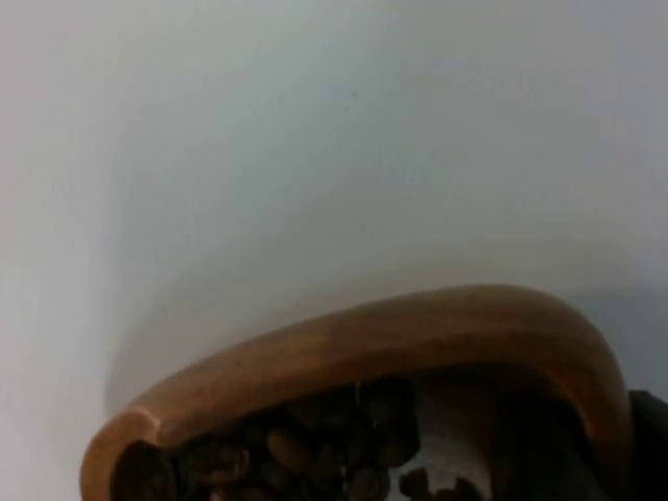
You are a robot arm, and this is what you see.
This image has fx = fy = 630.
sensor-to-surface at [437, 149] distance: 0.12 m
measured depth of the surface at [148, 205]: 0.13 m
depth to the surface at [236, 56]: 0.12 m
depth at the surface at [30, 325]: 0.13 m
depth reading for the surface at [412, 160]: 0.12 m
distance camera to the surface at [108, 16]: 0.12 m
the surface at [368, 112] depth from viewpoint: 0.12 m
